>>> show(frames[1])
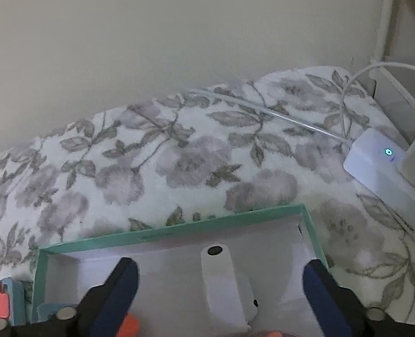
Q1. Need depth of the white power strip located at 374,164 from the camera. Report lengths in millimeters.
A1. Around 197 millimeters.

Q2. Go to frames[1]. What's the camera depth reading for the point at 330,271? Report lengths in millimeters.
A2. Around 174 millimeters.

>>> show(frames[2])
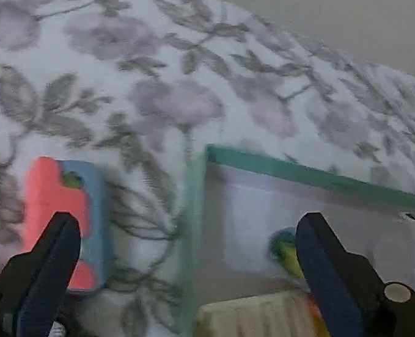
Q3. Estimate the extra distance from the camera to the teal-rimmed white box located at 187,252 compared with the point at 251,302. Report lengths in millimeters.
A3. Around 30 millimeters.

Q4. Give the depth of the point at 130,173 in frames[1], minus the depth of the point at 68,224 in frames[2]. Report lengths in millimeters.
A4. 167 millimeters.

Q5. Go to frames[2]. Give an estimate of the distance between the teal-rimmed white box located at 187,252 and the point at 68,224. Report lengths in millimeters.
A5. Around 93 millimeters.

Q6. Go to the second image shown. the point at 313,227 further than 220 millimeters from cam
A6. Nope.

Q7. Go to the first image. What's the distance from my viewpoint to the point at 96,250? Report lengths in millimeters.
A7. Around 201 millimeters.

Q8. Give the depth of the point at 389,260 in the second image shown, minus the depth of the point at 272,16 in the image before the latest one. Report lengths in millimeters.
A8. -42 millimeters.

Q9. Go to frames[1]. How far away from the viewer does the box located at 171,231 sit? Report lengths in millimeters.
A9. Around 191 millimeters.

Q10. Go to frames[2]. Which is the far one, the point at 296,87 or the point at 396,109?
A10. The point at 396,109.

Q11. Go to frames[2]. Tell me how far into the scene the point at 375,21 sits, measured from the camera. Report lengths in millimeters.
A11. Around 414 millimeters.

